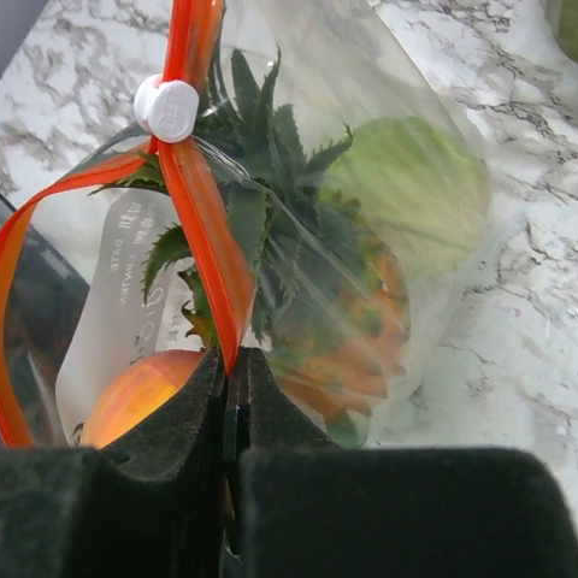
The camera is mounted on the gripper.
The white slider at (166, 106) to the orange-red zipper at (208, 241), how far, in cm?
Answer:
Somewhere around 3.5 centimeters.
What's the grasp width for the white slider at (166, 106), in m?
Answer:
That'd be about 0.016 meters.
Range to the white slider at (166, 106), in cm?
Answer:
The camera is 13.0 centimeters from the white slider at (166, 106).
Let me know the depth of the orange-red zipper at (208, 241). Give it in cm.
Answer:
That's 12.9 centimeters.
